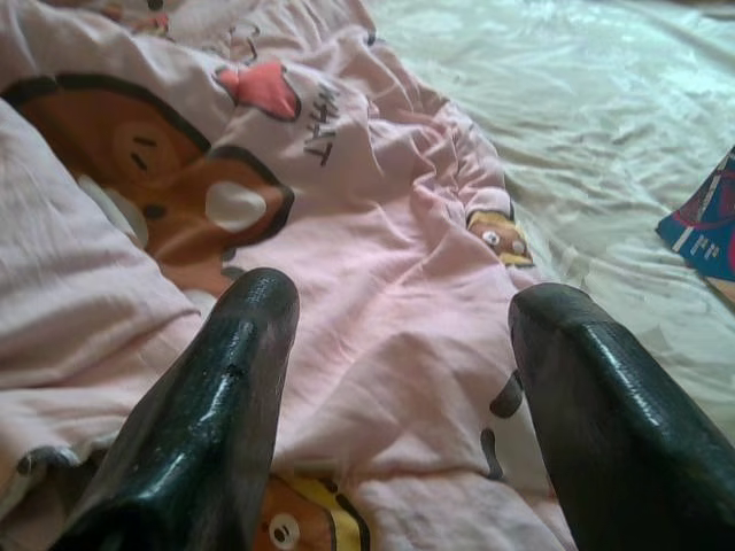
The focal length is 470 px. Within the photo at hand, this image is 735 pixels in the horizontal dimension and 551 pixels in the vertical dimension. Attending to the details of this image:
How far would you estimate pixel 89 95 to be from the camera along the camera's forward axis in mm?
280

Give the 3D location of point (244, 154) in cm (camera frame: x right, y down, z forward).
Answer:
(-8.8, -8.3, 31.8)

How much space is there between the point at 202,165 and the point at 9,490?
0.696ft

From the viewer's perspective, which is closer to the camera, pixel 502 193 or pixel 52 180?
pixel 52 180

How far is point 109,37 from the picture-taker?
279 millimetres

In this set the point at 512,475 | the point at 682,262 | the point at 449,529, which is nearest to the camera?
the point at 449,529

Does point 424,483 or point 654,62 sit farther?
point 654,62

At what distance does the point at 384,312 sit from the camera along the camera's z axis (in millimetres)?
267

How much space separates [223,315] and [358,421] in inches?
5.56

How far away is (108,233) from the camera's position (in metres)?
0.237

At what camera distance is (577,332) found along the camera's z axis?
7.4cm

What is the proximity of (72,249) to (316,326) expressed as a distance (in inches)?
4.90

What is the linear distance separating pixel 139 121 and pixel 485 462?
284 mm

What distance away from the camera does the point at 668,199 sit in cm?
41.7

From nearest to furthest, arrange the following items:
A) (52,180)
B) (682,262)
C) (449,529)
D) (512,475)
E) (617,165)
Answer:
(449,529)
(512,475)
(52,180)
(682,262)
(617,165)

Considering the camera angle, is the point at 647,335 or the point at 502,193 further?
the point at 502,193

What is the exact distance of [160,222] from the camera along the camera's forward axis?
0.300 meters

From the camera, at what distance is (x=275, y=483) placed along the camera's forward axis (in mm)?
198

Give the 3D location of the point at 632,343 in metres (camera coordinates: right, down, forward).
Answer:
(0.040, 0.011, 0.070)

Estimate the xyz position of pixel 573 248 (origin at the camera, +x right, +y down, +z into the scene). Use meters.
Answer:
(0.157, -0.020, 0.353)

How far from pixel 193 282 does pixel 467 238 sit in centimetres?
17.5

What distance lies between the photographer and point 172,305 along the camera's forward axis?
22.5 centimetres

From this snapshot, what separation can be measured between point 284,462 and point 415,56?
1.877ft
